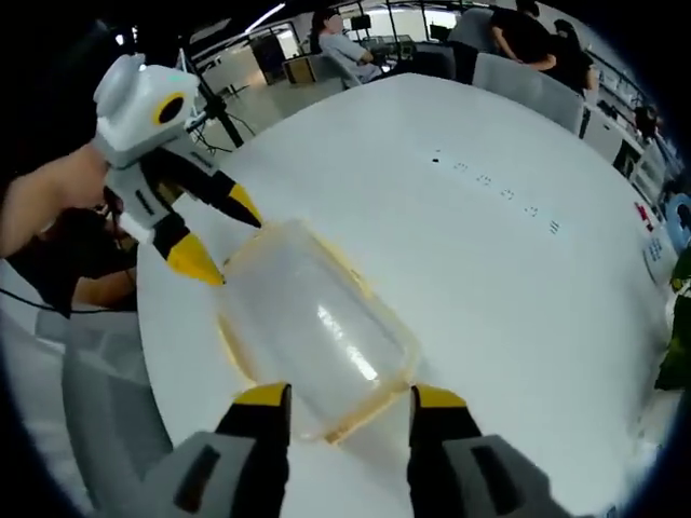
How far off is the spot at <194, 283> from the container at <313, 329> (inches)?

8.7

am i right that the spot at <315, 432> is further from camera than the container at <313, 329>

nope

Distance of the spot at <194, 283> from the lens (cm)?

29.8

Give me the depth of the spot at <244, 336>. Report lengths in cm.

23.7

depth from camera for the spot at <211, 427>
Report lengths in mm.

188

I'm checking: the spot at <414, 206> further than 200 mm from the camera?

yep

